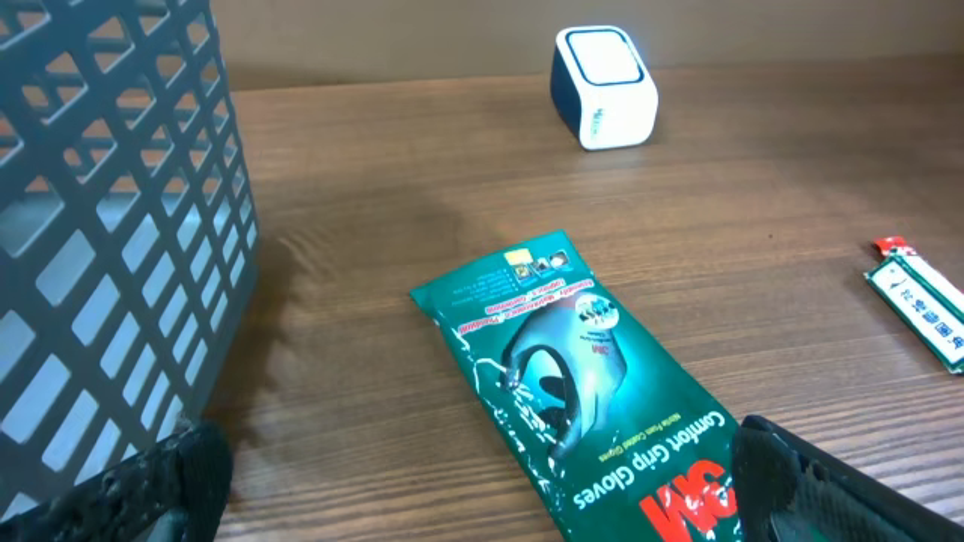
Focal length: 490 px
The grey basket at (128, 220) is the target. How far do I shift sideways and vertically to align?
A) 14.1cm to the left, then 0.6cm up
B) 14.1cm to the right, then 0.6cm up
A) 14.1cm to the left, then 0.6cm up
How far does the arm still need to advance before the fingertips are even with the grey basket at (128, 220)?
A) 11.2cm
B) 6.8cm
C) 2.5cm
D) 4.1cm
A) 11.2cm
